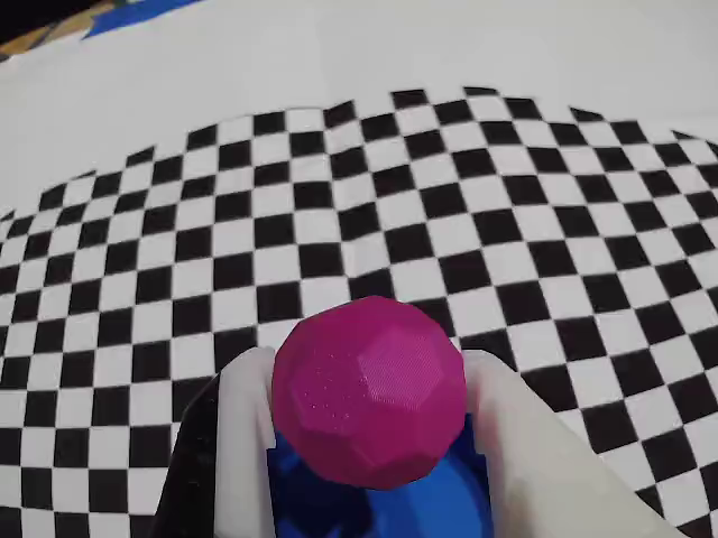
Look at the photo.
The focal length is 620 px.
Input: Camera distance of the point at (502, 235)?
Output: 10.8 in.
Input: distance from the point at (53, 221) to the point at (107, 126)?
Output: 3.3 in.
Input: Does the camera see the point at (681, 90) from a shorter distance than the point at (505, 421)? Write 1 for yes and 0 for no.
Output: 0
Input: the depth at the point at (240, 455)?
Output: 3.4 in.
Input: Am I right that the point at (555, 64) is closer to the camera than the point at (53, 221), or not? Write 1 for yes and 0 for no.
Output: 0
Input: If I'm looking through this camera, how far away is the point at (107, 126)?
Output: 13.9 in.
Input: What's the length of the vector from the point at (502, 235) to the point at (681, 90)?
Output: 7.5 in.
